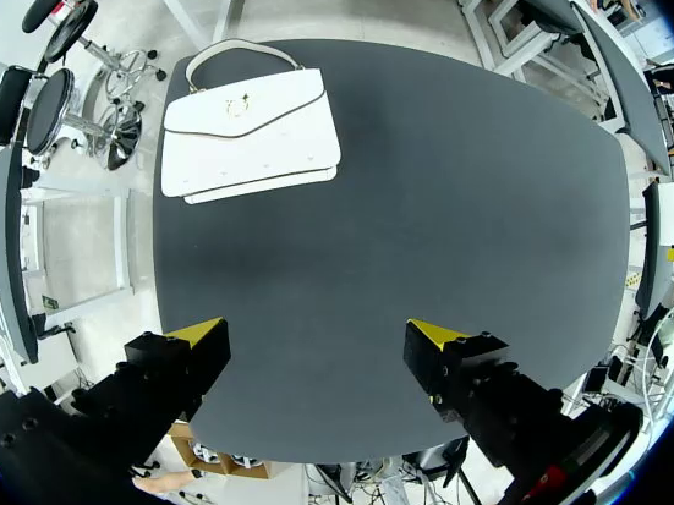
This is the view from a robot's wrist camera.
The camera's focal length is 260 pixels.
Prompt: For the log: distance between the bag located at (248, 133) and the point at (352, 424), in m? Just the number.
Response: 0.438

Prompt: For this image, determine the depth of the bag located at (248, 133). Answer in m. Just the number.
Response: 0.236

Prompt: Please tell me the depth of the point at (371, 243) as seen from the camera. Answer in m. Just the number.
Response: 0.326

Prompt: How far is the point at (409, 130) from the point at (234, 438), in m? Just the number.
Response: 0.568

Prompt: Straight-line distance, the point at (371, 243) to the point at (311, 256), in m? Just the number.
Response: 0.077

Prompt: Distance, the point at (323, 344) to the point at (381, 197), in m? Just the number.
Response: 0.207

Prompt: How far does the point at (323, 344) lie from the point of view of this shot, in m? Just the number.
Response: 0.335

